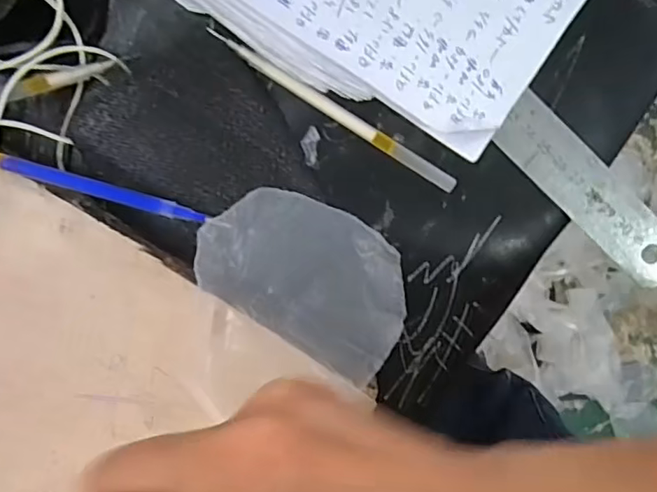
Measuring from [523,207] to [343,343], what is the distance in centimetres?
9.6

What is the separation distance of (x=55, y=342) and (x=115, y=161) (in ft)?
0.244

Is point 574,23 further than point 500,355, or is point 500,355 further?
point 500,355

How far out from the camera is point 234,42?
233 mm

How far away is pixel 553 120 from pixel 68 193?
0.202 meters

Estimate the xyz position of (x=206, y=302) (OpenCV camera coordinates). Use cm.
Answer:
(-4.7, 2.2, 22.4)

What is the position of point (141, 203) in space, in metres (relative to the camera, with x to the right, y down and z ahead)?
(-0.074, -0.017, 0.227)

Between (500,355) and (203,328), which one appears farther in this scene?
(500,355)

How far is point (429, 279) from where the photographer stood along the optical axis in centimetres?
24.0

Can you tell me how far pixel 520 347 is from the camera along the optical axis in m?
0.945

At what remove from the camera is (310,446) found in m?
0.131

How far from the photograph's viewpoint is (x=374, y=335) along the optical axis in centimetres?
23.2

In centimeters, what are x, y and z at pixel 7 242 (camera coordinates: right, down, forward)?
(-12.3, -0.2, 22.4)

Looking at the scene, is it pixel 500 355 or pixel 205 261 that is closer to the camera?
pixel 205 261

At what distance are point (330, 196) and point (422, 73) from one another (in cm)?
6.4

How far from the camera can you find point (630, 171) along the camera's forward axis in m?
0.940

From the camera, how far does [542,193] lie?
0.779 ft

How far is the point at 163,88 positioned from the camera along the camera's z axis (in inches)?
8.62

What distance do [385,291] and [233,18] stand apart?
128mm

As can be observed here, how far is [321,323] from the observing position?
229 mm

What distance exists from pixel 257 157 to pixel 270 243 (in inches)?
1.40
